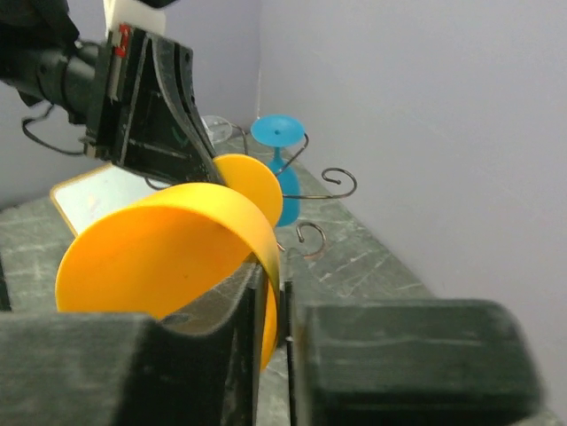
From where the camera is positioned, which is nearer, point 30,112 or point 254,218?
point 254,218

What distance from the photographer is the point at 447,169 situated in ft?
1.972

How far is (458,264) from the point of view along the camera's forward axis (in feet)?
2.159

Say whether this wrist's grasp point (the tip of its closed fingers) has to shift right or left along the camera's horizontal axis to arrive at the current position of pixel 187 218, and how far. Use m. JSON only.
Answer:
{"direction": "left", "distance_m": 0.052}

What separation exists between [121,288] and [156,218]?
3.6 centimetres

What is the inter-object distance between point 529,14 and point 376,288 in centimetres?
51.9

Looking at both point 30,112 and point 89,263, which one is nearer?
point 89,263

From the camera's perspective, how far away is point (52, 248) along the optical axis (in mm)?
704

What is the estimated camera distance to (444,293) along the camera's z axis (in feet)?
2.352

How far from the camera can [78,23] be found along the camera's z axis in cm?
64.1

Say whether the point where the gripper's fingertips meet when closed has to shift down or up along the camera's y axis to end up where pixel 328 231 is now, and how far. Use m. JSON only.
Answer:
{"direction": "down", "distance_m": 0.032}

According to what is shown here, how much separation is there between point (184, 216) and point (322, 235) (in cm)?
63.1

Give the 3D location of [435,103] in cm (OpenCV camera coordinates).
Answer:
(24.1, -17.7, 57.4)

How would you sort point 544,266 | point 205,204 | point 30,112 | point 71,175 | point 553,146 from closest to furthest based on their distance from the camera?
point 205,204
point 553,146
point 544,266
point 30,112
point 71,175

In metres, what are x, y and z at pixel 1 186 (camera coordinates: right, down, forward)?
(-0.633, -0.052, 0.754)

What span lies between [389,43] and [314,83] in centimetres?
22.9

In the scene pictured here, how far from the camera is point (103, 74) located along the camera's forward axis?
0.234 meters

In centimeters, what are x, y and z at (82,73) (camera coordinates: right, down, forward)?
(-15.1, -10.0, 25.1)

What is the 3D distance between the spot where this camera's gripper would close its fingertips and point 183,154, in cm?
14.4

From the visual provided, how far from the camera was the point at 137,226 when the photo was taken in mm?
162

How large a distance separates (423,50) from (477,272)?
39.8 cm

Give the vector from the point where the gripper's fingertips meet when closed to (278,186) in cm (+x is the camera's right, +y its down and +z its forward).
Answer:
(-0.6, -3.6, 13.4)

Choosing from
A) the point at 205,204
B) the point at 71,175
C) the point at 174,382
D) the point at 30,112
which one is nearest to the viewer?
the point at 174,382

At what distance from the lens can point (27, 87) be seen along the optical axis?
0.877 feet

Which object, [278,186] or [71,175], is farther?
[71,175]

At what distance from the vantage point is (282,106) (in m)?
0.942

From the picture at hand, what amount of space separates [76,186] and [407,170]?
630 millimetres
